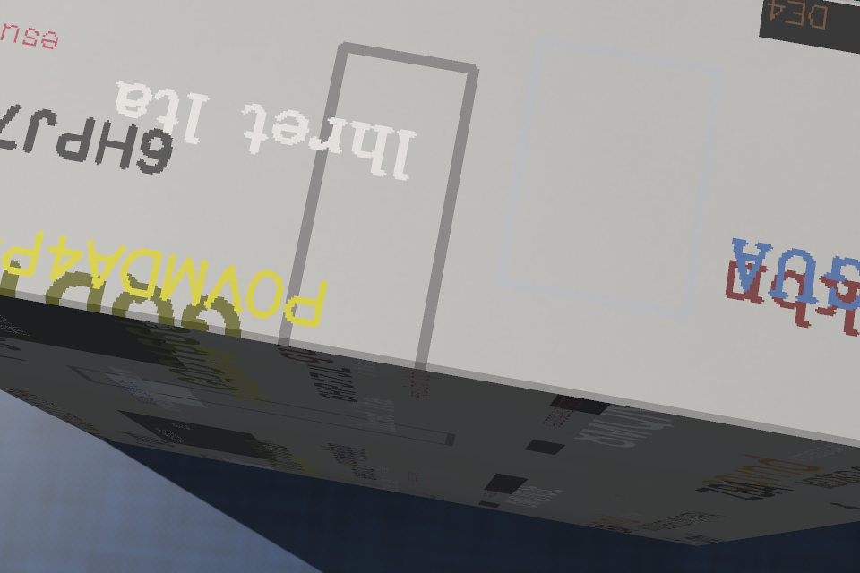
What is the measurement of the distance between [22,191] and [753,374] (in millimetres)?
94

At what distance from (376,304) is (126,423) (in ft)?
0.541

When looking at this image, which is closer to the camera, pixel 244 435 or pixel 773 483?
pixel 773 483

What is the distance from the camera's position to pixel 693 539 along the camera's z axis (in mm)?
357

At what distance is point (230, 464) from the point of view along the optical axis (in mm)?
382

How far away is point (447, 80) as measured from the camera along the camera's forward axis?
0.172m

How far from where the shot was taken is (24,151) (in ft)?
0.556

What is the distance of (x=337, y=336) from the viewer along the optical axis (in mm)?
165

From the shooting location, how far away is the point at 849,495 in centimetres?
21.0

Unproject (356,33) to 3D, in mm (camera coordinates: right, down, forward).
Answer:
(-10, -33, 174)

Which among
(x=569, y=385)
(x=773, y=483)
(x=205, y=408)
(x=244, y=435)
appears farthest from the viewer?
(x=244, y=435)

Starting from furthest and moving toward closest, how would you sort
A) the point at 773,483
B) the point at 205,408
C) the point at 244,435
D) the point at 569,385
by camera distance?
1. the point at 244,435
2. the point at 205,408
3. the point at 773,483
4. the point at 569,385

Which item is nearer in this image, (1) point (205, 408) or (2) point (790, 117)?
(2) point (790, 117)

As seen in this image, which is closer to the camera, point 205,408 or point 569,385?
point 569,385

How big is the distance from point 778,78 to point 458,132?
0.138 feet

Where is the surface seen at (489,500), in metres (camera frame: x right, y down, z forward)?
(0.016, 0.056, 0.351)

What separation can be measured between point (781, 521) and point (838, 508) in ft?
0.134

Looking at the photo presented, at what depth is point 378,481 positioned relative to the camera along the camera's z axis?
0.353 metres

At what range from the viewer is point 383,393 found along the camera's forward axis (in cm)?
19.1

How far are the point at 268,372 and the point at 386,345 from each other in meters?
0.031

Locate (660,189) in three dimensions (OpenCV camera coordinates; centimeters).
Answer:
(2.9, -1.2, 17.0)

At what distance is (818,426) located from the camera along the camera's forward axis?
0.536ft
